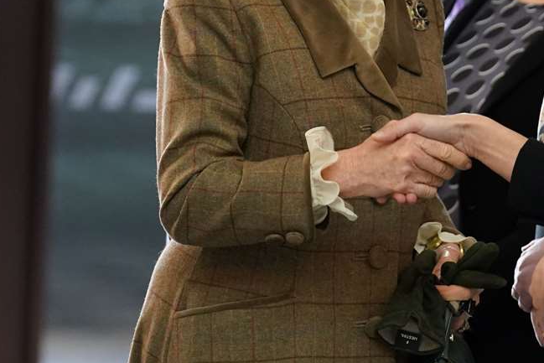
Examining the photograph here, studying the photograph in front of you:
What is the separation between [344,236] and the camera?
4922mm

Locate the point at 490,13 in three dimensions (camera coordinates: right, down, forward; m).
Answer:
(0.45, -0.35, 6.49)

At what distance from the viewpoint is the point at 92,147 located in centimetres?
1206

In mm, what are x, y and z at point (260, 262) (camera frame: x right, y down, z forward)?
(-18, 126, 4863)

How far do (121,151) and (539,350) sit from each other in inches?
246

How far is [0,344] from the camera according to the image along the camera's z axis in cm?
1194

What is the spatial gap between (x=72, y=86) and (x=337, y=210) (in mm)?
7429

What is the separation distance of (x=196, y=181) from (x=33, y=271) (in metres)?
7.43

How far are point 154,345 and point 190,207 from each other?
38cm

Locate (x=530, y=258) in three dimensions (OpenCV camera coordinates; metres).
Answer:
(0.37, 0.11, 4.49)

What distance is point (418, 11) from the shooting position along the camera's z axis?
5344 mm

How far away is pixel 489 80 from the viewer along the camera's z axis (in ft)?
20.2

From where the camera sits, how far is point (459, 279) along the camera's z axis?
15.6 feet

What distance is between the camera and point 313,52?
4.83 meters

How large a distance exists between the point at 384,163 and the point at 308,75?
11.0 inches

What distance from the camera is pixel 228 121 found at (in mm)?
4726

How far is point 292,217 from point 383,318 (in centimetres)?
34

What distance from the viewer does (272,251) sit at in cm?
487
